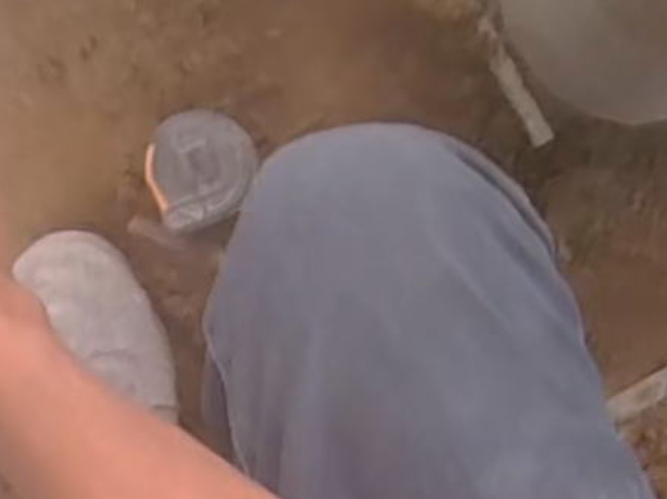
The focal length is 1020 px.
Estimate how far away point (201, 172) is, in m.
0.61
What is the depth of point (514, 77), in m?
0.62
